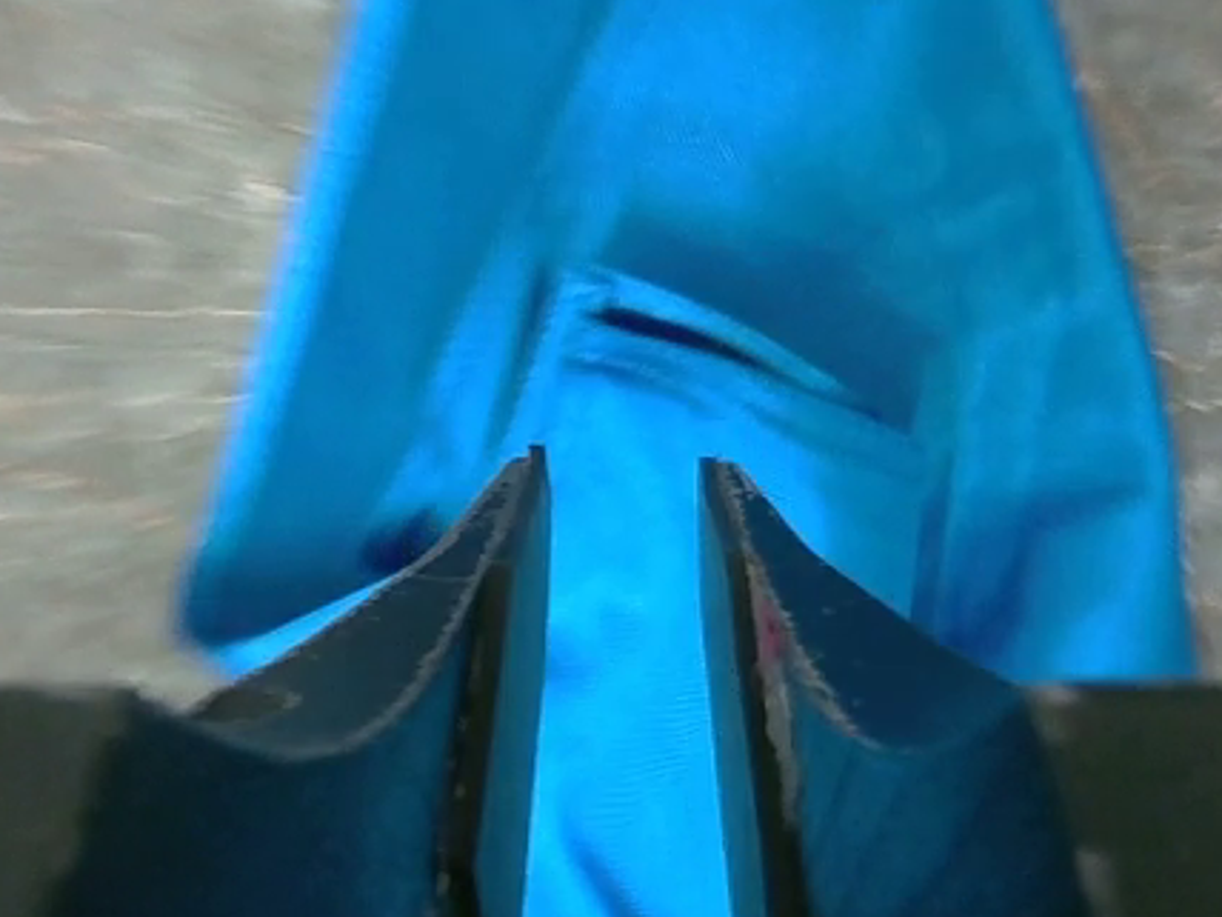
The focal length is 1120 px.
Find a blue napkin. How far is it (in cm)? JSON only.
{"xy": [703, 161], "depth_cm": 20.2}
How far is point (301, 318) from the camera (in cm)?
22.6
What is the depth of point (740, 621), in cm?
9.7
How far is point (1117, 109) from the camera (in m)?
0.187
